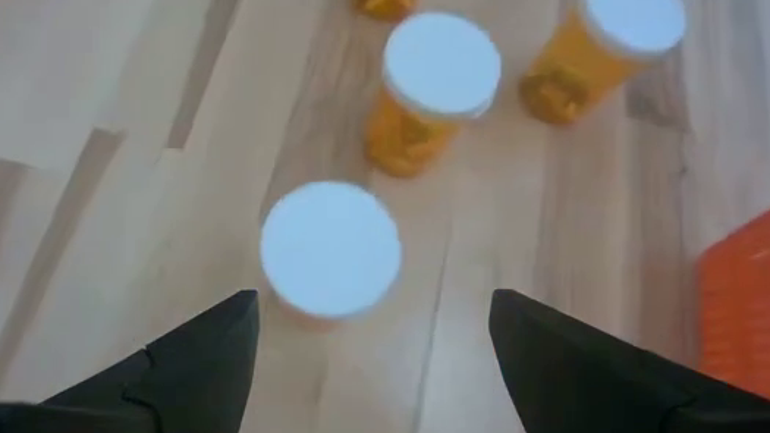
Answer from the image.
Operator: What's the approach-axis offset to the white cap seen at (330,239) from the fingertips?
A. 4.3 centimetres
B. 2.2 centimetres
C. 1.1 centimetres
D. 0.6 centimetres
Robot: A
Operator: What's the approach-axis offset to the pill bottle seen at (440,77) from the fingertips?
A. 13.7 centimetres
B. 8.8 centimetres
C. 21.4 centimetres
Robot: B
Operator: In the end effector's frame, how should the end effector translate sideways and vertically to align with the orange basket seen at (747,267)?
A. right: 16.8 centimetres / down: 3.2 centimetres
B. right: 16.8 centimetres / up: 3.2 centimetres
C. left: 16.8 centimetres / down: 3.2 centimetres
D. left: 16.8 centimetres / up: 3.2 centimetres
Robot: A
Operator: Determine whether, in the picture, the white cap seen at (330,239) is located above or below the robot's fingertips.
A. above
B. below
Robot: A
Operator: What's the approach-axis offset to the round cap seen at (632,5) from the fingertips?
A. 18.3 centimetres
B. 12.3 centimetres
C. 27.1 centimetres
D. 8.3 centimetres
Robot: B
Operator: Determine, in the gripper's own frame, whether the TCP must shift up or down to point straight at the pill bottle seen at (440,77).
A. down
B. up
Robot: B
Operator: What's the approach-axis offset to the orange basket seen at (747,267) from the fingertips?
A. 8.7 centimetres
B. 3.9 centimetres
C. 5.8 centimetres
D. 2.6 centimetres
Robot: A
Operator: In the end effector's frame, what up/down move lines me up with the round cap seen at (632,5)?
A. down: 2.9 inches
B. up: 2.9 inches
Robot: B
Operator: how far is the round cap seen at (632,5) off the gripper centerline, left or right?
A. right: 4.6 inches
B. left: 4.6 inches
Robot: A
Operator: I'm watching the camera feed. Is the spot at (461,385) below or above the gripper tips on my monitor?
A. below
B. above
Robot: A
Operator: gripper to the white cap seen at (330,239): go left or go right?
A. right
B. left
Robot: B
